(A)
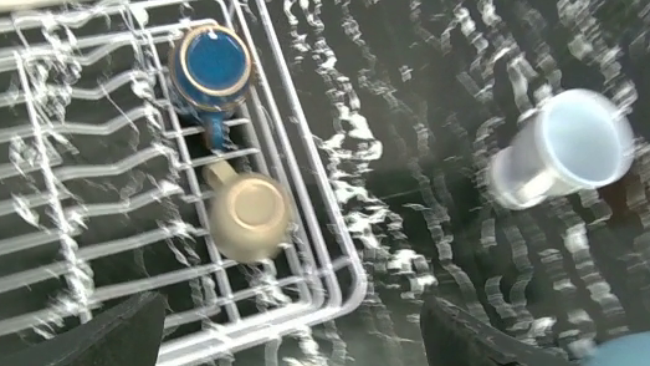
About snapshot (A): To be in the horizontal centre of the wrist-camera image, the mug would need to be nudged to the right.
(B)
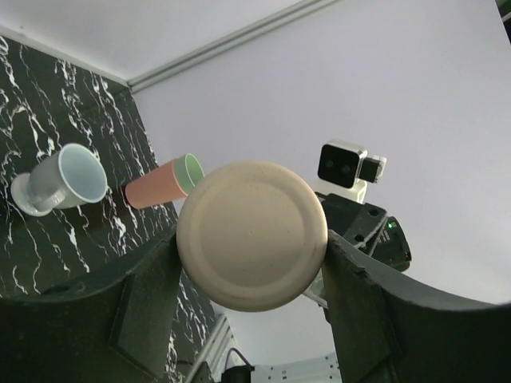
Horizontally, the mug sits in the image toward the left.
